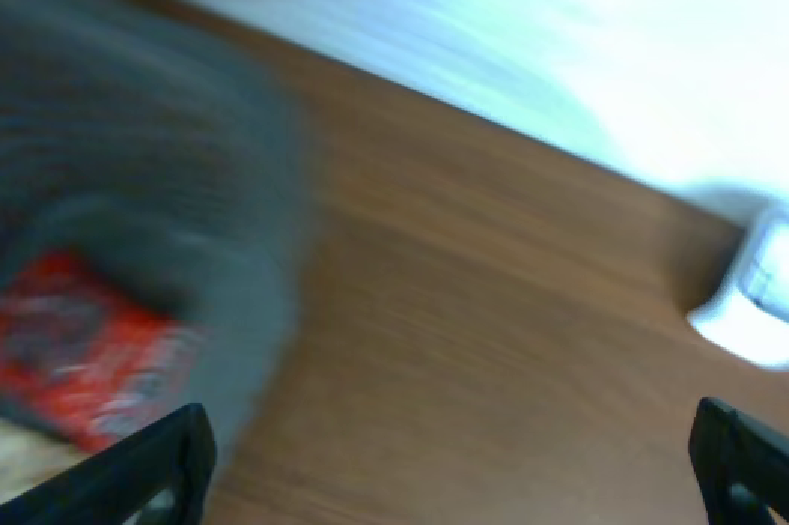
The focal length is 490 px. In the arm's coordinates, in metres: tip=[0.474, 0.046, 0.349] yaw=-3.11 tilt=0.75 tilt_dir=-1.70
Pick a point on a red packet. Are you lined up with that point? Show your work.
Red packet: at (79, 352)
Going straight down, the gripper lands at: (397, 403)
Gap right in the image ≈ -0.245 m
Gap up in the image ≈ 0.036 m
Image right, in the arm's axes = (cos(yaw), sin(yaw)) = (cos(-3.11), sin(-3.11)) = (-1.000, -0.032)
Image up, in the arm's axes = (-sin(yaw), cos(yaw)) = (0.032, -1.000)
Move = gap right · image right + gap up · image up = -0.245 · (-1.000, -0.032) + 0.036 · (0.032, -1.000) = (0.246, -0.028) m
Target = tip + move = (0.474, 0.046) + (0.246, -0.028) = (0.720, 0.018) m
Length of the move = √(0.246² + (-0.028)²) = 0.248 m
Lined up (within 0.02 m)? 0.248 ≥ 0.02, so no
